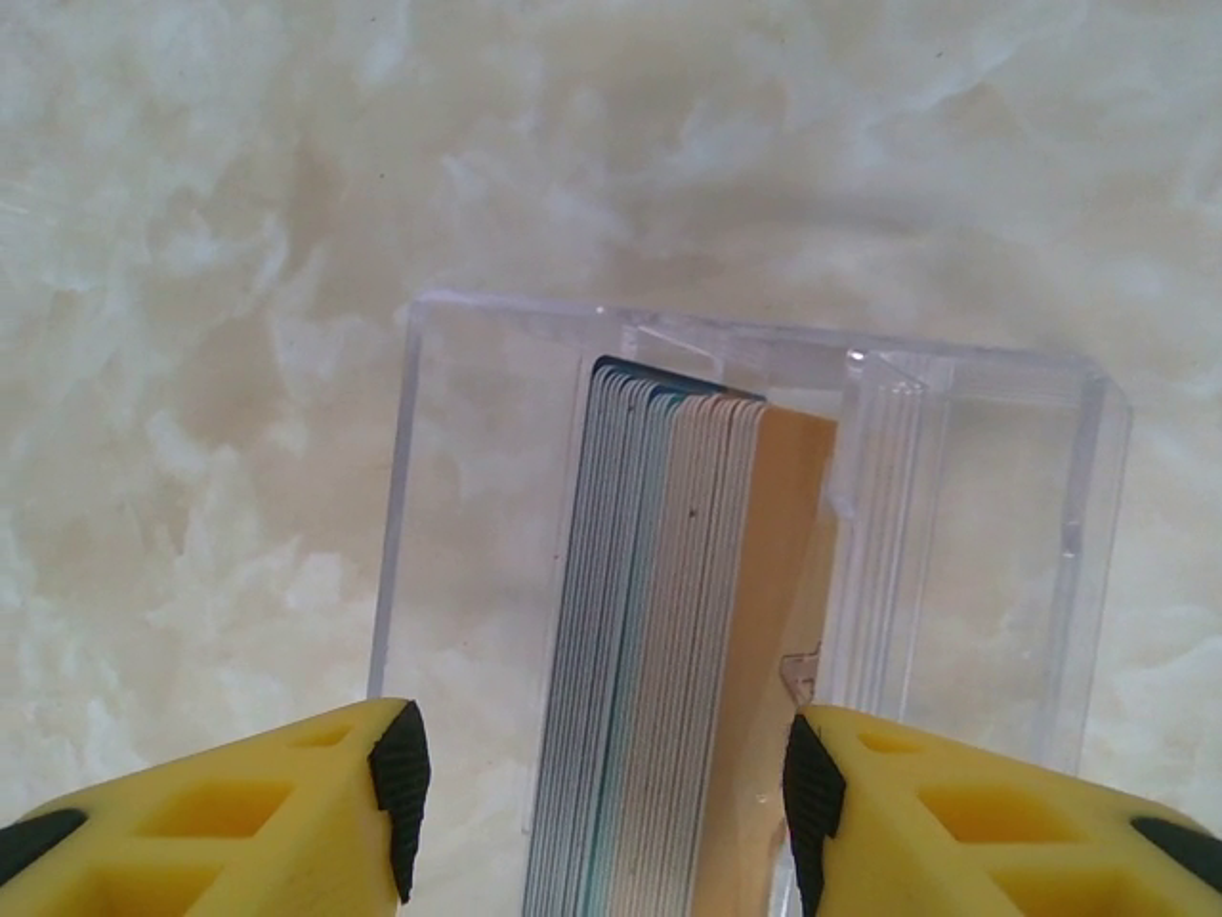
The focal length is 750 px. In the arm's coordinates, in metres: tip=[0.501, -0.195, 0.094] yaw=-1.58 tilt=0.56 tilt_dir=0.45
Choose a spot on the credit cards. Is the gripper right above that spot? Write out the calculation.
Credit cards: at (659, 633)
Spot straight below the gripper: (623, 717)
Error right in the image: about 0.005 m
Error up in the image: about 0.012 m
Image right, in the arm's axes = (cos(yaw), sin(yaw)) = (cos(-1.58), sin(-1.58)) = (-0.009, -1.000)
Image up, in the arm's axes = (-sin(yaw), cos(yaw)) = (1.000, -0.009)
Move = error right * image right + error up * image up = 0.005 * (-0.009, -1.000) + 0.012 * (1.000, -0.009) = (0.012, -0.005) m
Goal = tip + move = (0.501, -0.195) + (0.012, -0.005) = (0.513, -0.200) m
Length of the move = sqrt(0.012^2 + (-0.005)^2) = 0.013 m
Lined up (within 0.02 m)? 0.013 < 0.02, so yes
